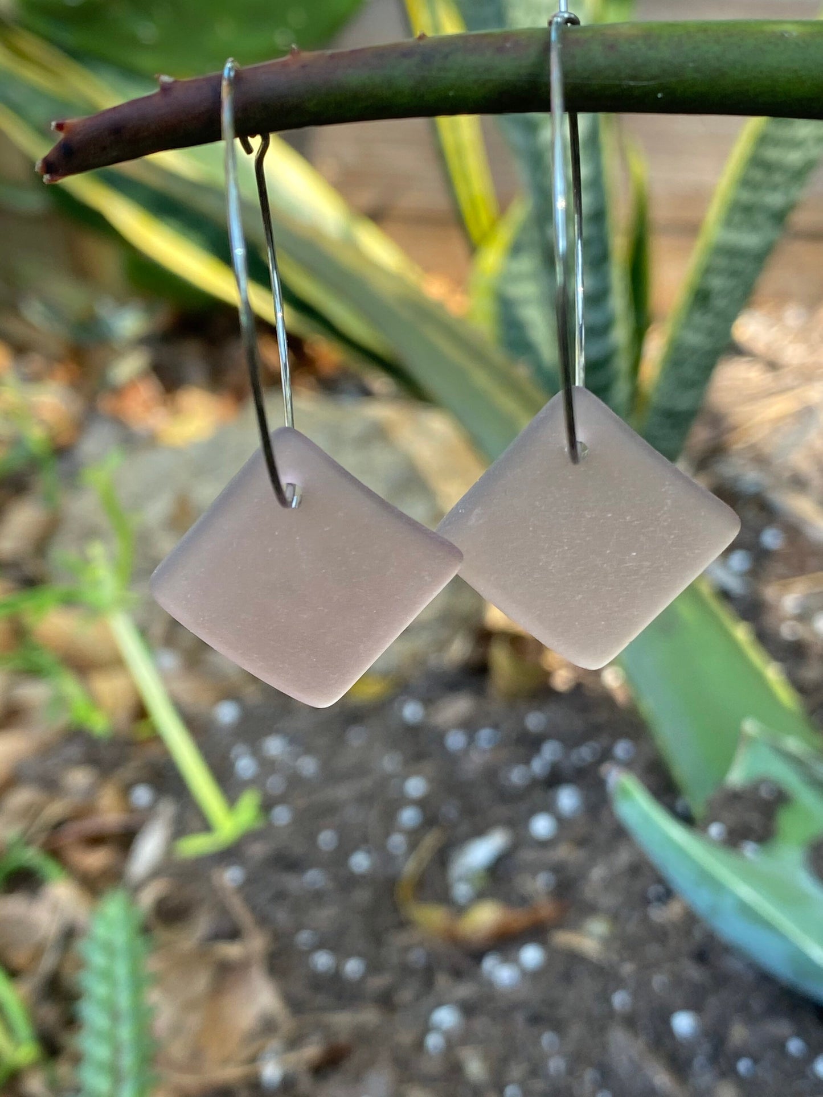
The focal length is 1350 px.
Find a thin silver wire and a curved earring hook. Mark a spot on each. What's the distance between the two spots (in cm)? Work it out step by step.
Thin silver wire: at (562, 230), depth ≈ 11.5 cm
Curved earring hook: at (244, 282), depth ≈ 11.9 cm
Difference across the image ≈ 2.8 cm
Depth difference = 11.9 − 11.5 = 0.4 cm
Straight-line distance = √(difference across the image² + depth difference²) = √(2.8² + 0.4²) = 2.8 cm
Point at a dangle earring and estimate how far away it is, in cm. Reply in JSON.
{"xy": [581, 485], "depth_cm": 13.1}
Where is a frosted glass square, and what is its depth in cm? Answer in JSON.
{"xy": [303, 575], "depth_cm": 13.3}
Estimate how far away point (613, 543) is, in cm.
13.3
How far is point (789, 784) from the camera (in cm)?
19.8
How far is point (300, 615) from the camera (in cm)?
13.5
